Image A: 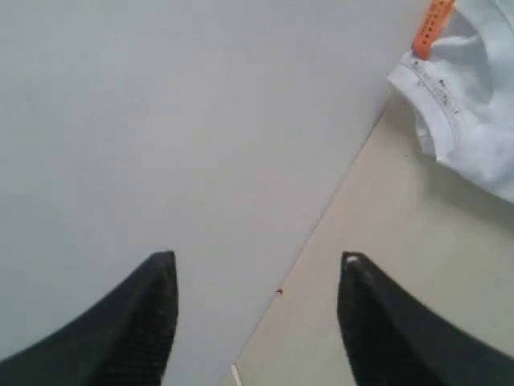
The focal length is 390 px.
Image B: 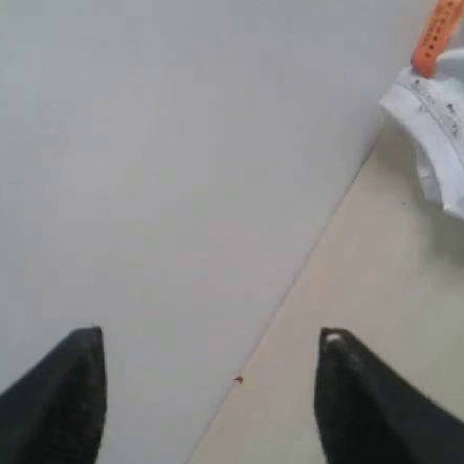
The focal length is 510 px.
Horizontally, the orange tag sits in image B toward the right.
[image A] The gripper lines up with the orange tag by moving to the right.
